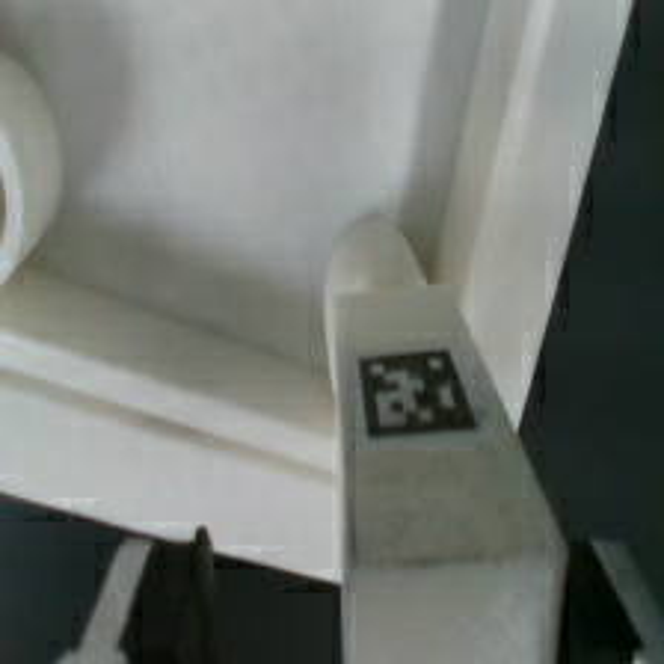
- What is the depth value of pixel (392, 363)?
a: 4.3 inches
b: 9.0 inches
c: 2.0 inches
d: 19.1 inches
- a: 4.3 inches
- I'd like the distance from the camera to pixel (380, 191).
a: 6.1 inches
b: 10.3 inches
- a: 6.1 inches
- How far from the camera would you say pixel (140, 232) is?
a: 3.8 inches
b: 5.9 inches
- b: 5.9 inches
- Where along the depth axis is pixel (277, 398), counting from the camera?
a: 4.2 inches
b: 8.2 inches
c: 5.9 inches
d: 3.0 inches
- c: 5.9 inches
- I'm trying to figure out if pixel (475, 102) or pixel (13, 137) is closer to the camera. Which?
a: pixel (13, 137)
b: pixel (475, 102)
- a: pixel (13, 137)
